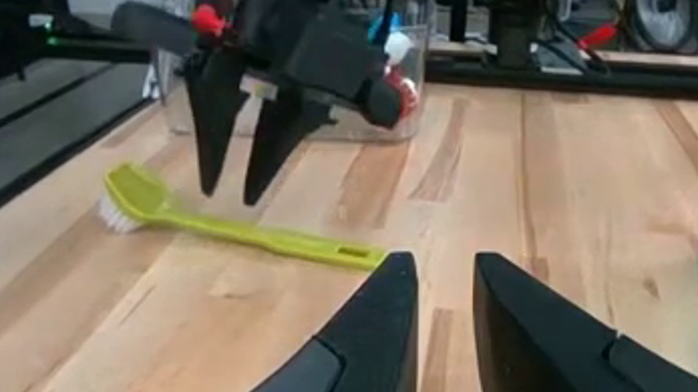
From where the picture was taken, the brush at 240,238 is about 0.43 m away.
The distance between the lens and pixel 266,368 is 0.33 m.
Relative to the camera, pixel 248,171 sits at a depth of 0.43 m.
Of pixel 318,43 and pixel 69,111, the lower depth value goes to pixel 318,43.
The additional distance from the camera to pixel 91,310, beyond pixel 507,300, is 0.29 m.
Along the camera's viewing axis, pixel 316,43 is 0.36 m out.
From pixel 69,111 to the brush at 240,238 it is 3.03 m.
